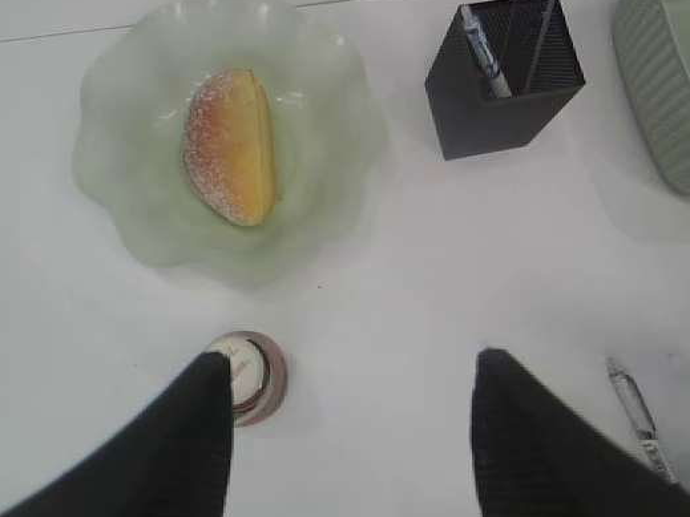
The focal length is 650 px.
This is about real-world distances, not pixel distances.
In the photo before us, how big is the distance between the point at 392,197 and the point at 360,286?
7.7 centimetres

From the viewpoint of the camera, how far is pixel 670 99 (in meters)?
0.482

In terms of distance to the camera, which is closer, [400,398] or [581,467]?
[581,467]

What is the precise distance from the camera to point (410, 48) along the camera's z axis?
0.548 m

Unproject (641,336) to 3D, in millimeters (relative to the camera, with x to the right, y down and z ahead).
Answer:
(225, 59, 506)

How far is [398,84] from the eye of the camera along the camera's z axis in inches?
21.25

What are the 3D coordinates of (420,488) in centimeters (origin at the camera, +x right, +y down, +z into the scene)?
(5.3, 16.0, 46.9)

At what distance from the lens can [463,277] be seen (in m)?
0.506

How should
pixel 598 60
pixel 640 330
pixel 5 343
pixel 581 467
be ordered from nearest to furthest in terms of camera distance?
pixel 581 467 → pixel 5 343 → pixel 640 330 → pixel 598 60

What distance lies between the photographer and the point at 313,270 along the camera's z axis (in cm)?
49.7

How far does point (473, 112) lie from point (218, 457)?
1.229 feet

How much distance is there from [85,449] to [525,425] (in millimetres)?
431

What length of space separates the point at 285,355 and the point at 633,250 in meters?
0.285

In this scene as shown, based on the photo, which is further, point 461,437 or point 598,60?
point 598,60

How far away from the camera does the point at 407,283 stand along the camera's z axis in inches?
19.72

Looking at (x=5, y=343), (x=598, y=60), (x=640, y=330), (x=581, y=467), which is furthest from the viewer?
(x=598, y=60)

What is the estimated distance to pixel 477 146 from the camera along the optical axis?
1.669 ft

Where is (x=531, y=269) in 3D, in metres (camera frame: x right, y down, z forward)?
(0.145, 0.008, 0.511)

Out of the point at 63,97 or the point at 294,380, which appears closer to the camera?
the point at 294,380

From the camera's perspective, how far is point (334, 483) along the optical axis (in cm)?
46.5

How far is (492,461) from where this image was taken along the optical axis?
10.8 centimetres

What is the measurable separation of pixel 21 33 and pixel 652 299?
541mm
